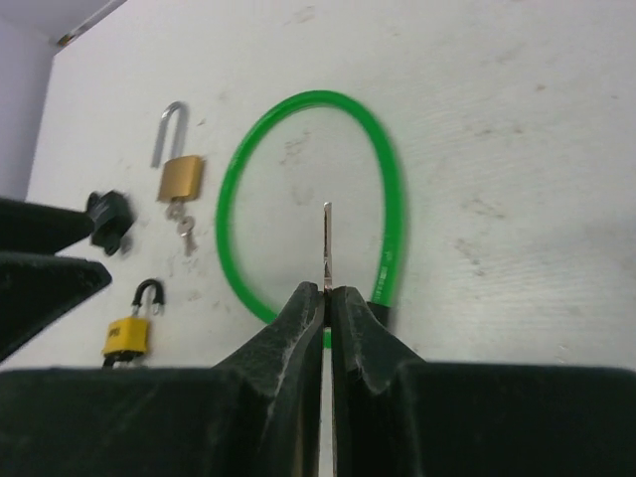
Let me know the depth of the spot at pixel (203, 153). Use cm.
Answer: 46.9
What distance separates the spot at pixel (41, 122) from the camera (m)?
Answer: 0.816
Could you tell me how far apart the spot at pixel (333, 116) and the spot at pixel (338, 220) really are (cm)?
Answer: 9.4
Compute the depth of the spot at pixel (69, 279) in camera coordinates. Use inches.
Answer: 7.4
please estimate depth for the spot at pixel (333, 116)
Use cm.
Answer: 36.9
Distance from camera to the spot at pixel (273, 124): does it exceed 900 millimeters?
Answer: no
